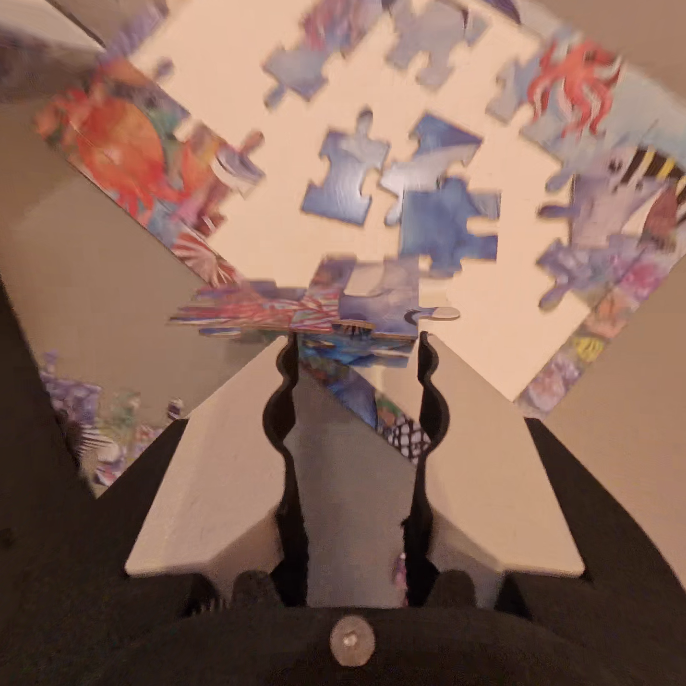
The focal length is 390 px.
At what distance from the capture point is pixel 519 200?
0.191m

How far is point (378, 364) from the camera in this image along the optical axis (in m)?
0.179

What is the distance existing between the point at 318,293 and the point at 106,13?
21.6 centimetres

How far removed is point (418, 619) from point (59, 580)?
54mm

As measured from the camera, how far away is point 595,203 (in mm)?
186

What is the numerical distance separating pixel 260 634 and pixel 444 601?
2.6cm

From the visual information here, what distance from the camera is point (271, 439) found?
0.085 metres

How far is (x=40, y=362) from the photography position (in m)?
0.204

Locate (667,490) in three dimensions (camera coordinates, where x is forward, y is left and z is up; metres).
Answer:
(0.159, -0.143, -0.066)

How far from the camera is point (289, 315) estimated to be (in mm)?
156

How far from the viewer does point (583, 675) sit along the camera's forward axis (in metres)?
0.042

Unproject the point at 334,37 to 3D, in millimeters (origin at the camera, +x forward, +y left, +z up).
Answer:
(220, 4, 159)

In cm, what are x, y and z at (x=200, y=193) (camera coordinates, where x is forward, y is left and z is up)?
(21.2, 7.4, 7.5)

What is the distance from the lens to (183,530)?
65 mm

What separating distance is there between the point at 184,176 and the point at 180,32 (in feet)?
0.276

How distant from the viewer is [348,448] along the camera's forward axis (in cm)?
17.8

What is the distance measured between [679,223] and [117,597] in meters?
0.246
